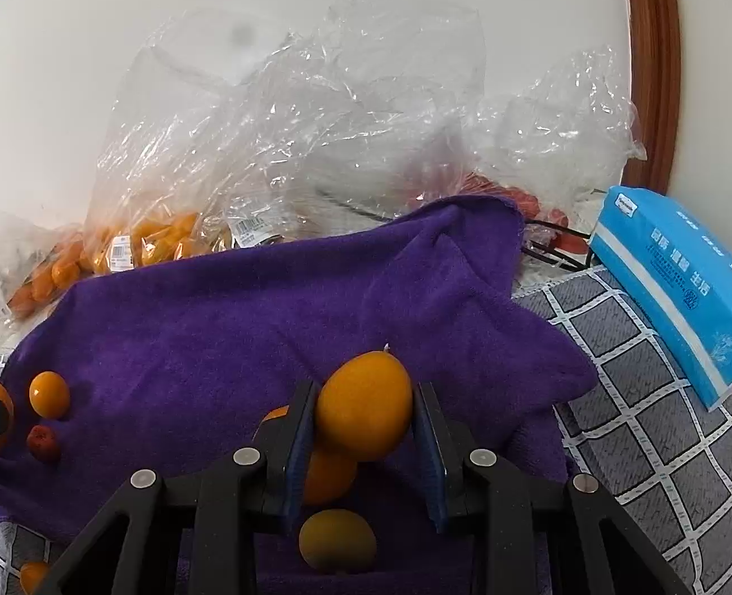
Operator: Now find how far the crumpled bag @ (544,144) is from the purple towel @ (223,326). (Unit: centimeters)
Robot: It's about 31.6 centimeters.
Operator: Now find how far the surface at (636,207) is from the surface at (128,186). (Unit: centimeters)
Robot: It's about 43.6 centimeters.
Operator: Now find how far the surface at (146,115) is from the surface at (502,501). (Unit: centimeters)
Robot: It's about 37.0 centimeters.
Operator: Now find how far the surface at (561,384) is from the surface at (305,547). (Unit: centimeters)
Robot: It's about 11.7 centimeters.
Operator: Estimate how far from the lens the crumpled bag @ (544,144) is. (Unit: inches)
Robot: That's 10.8 inches.
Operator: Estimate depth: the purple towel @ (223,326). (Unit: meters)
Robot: 0.222 meters.
